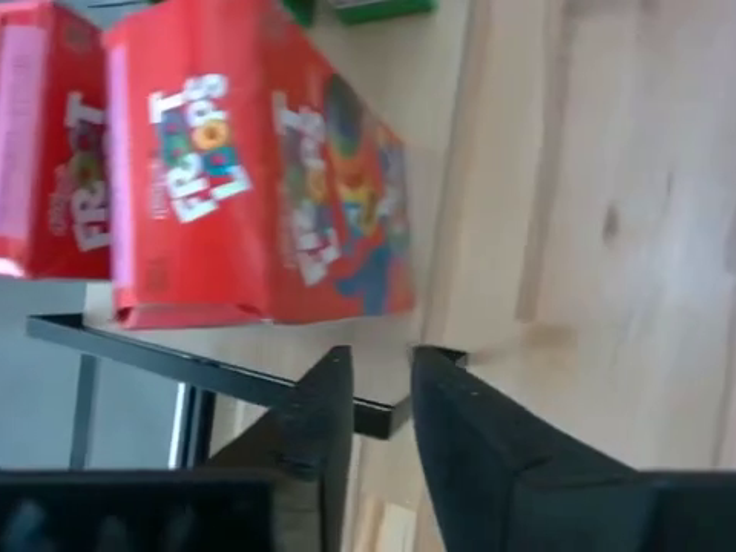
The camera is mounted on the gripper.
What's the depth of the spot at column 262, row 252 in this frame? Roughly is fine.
102 millimetres

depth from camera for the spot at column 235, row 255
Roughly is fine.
100 millimetres

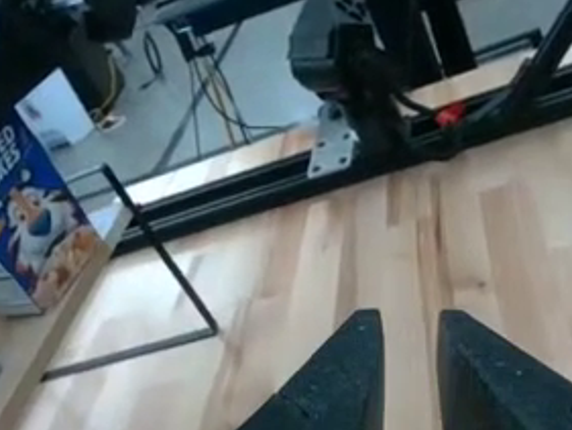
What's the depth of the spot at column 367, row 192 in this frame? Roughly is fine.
666 millimetres

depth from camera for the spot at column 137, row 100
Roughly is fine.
4469 millimetres

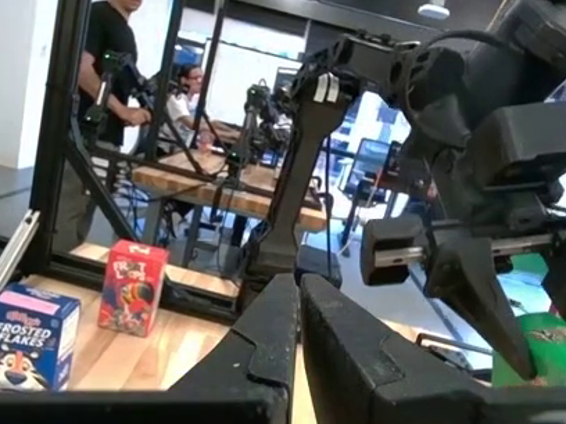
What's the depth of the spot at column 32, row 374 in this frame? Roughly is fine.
416 millimetres

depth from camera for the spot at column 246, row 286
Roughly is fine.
718 millimetres

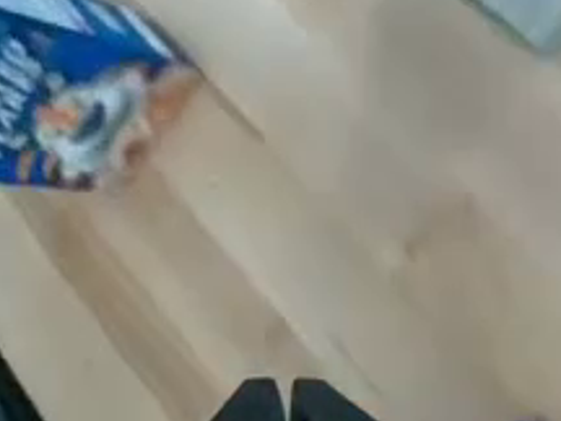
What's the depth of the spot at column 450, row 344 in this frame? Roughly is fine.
313 millimetres

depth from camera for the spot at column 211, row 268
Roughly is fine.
368 millimetres

